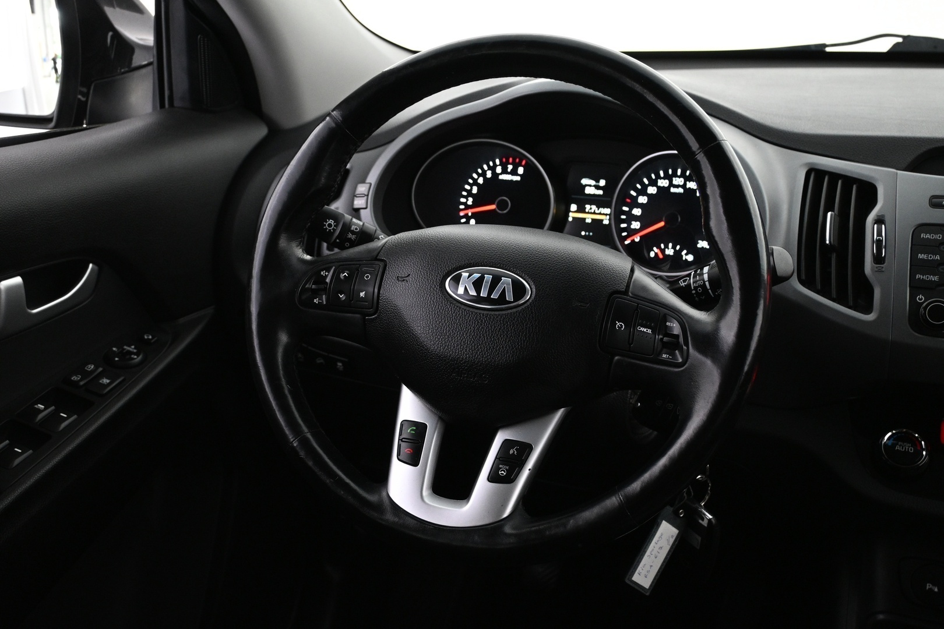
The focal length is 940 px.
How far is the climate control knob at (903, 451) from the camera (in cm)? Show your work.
Edges: (880, 447), (926, 448)
Real size ≈ 4.1 cm
Size in the image = √((926 − 880)² + (448 − 447)²) = 46 px
Distance from the camera = focal length × real size / size in the image = 940 × 4.1 / 46 = 83.8 cm
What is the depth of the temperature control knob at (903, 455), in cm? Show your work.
Edges: (880, 451), (927, 451)
Real size ≈ 4.1 cm
Size in the image = 927 − 880 = 47 px
Distance from the camera = focal length × real size / size in the image = 940 × 4.1 / 47 = 82.0 cm
